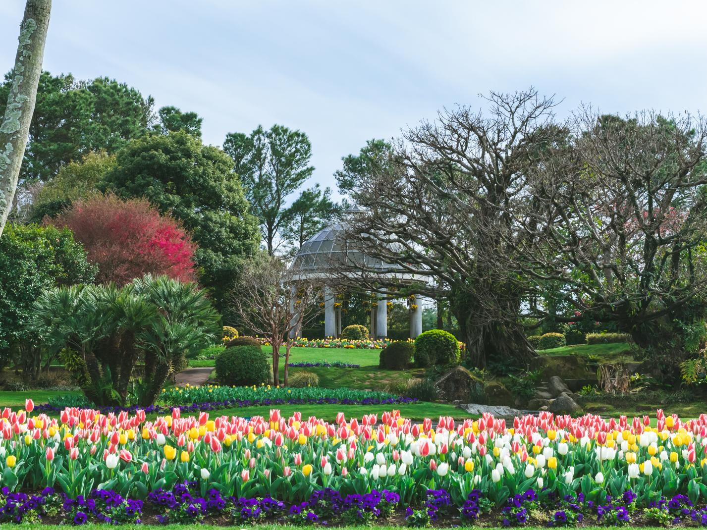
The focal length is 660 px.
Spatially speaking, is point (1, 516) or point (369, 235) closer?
point (1, 516)

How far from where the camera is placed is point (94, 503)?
15.9 feet

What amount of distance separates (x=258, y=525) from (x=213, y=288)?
78.3 feet

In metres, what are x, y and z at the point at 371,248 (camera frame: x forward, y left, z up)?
(19.86, -0.55, 0.49)

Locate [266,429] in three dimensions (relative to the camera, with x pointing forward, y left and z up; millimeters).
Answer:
(6133, 808, -1535)

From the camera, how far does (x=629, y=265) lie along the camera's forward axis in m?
15.0

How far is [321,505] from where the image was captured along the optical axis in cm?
505

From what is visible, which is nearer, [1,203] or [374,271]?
[1,203]

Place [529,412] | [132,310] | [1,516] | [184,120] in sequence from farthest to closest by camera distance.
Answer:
1. [184,120]
2. [529,412]
3. [132,310]
4. [1,516]

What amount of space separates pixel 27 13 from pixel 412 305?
24.5 metres

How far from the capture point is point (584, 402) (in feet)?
48.3

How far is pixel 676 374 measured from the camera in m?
15.1

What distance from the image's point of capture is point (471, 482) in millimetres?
5106

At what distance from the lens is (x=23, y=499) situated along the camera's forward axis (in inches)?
194

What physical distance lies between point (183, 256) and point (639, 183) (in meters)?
14.8

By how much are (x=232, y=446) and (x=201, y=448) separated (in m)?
0.31

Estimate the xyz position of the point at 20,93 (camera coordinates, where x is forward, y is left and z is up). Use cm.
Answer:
(618, 313, 161)

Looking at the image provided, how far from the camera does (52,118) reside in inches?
1669

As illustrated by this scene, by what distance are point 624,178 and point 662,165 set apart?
0.88m

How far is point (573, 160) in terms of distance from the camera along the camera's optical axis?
15770mm

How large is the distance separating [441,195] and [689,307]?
23.9 ft

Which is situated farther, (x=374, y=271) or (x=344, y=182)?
(x=344, y=182)

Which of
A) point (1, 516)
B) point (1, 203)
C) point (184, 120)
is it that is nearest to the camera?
point (1, 516)
